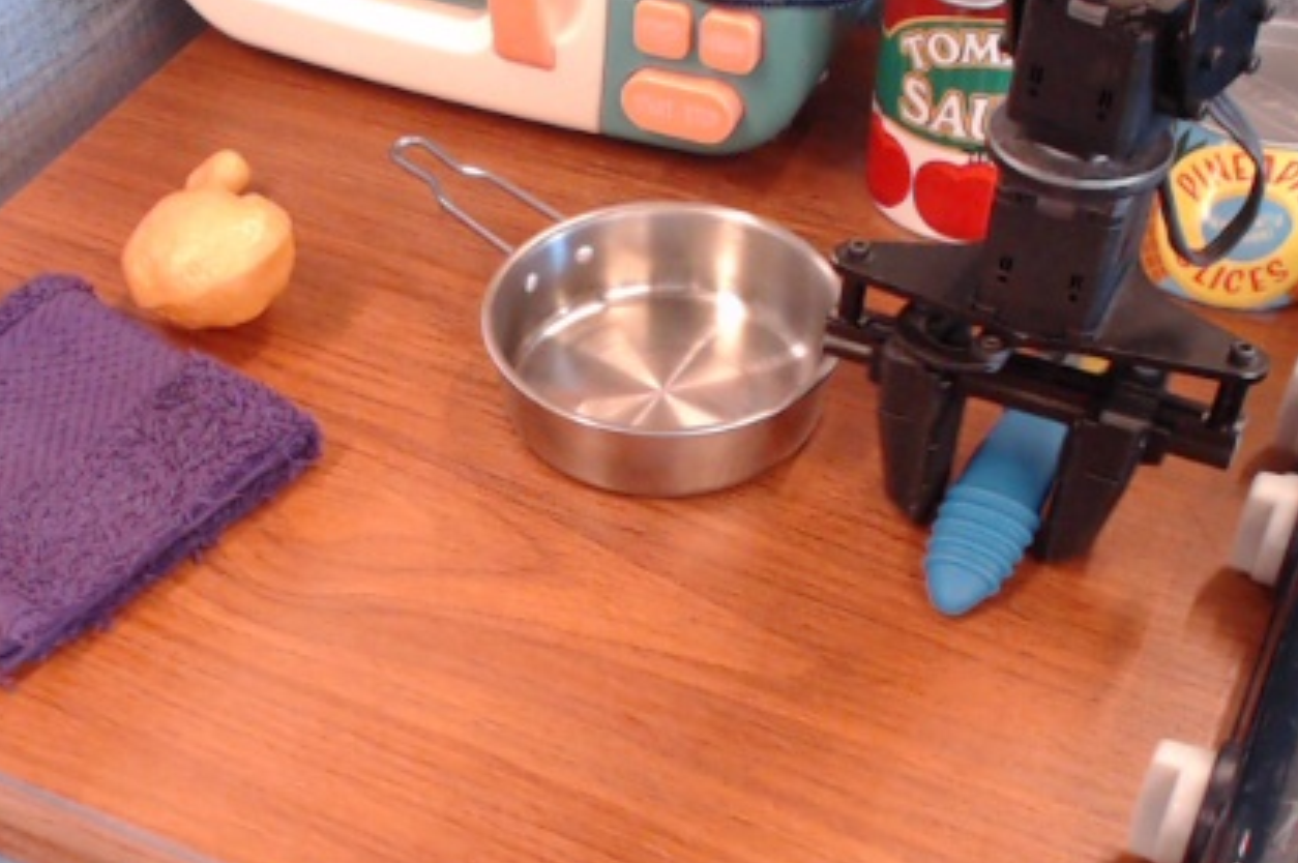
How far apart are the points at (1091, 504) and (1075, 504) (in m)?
0.004
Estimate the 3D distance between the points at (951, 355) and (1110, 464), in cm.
4.6
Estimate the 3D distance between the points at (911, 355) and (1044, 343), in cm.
3.4
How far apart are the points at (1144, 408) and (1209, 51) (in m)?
0.086
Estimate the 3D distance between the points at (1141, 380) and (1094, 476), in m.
0.025
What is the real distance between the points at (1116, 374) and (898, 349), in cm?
5.2
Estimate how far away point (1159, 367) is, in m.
0.429
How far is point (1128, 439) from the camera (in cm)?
43.8
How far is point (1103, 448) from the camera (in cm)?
44.3
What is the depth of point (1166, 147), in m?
0.408
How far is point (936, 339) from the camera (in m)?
0.456
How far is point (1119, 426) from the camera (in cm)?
43.7
